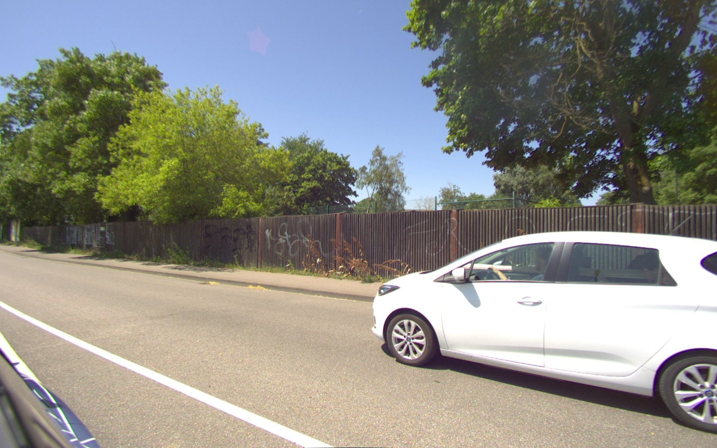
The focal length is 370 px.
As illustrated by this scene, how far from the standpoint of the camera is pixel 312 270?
1300 centimetres

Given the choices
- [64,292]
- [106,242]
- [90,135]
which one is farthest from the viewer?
[106,242]

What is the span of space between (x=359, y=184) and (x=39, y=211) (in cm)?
5844

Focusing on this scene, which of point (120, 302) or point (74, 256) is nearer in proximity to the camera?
point (120, 302)

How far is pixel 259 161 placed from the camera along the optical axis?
1689 cm

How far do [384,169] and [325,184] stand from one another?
1598cm

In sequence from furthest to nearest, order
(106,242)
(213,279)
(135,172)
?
(106,242) → (135,172) → (213,279)

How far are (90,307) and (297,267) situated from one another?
6.73 metres

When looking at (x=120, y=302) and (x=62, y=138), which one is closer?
(x=120, y=302)

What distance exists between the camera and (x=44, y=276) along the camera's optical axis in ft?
45.8

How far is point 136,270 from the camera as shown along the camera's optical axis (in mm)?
15343

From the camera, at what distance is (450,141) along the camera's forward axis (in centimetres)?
1598

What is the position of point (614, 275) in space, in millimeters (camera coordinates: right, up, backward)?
(2689, -530, -3831)

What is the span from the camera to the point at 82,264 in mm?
18754

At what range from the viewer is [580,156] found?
1517cm

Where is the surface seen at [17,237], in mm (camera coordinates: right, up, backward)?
(-39785, -1697, -44159)

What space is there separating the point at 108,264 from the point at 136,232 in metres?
3.11

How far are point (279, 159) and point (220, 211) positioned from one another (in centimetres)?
476

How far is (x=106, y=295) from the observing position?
9404 mm

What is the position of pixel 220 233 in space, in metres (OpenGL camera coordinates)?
(-5.82, -0.48, -16.33)

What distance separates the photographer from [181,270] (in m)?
15.1

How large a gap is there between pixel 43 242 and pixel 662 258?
145 ft

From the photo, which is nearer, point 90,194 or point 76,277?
point 76,277
